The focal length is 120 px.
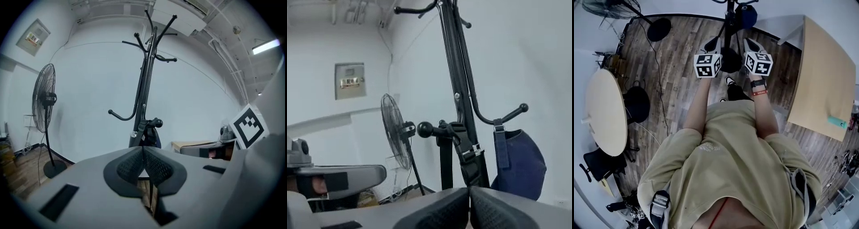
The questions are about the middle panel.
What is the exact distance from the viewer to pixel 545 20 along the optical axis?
413 millimetres

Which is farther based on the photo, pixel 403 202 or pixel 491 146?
pixel 491 146

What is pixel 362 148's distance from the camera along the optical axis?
6.959ft

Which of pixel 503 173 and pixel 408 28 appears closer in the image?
pixel 503 173

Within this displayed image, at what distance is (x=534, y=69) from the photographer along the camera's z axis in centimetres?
51.9

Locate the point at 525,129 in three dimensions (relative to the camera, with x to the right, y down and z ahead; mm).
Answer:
(575, 85, 590)

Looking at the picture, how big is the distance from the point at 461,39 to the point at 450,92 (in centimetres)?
88.0

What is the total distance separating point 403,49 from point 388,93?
0.861 metres

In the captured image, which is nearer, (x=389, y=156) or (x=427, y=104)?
(x=427, y=104)

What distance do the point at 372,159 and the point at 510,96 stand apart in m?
2.340

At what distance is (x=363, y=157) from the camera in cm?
210.2

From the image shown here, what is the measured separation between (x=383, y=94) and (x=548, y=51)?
2468 millimetres

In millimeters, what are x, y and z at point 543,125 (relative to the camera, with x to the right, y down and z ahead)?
(636, 52, 494)

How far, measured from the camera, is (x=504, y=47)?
0.663 metres

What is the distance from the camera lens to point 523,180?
16.8 centimetres

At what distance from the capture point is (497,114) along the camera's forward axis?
0.754 metres

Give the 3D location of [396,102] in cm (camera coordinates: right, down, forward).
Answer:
(-61.0, -23.3, 236.3)

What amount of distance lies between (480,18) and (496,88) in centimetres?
60.0

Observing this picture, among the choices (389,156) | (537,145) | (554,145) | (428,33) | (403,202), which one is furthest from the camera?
(389,156)

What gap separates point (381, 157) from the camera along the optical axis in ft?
7.344

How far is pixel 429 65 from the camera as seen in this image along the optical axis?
1.404 metres

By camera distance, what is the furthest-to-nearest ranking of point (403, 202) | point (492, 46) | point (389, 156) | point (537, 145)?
point (389, 156), point (492, 46), point (537, 145), point (403, 202)

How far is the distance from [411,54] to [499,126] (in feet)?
6.025
